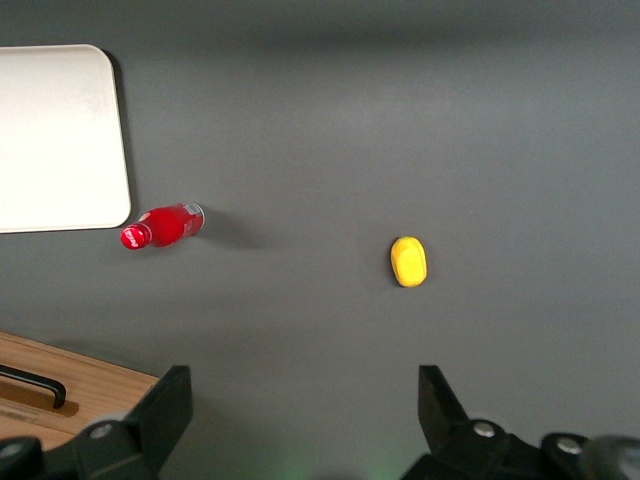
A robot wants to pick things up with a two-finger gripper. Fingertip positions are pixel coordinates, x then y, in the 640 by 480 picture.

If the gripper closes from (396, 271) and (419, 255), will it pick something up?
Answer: No

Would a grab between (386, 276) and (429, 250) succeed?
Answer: Yes

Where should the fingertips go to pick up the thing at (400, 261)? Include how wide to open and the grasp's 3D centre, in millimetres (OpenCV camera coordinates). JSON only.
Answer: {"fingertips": [[384, 264], [427, 255]], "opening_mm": 71, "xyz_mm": [132, 31, 622]}

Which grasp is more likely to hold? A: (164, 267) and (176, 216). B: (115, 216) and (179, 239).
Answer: B

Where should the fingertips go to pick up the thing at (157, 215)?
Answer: [[146, 259], [152, 207]]

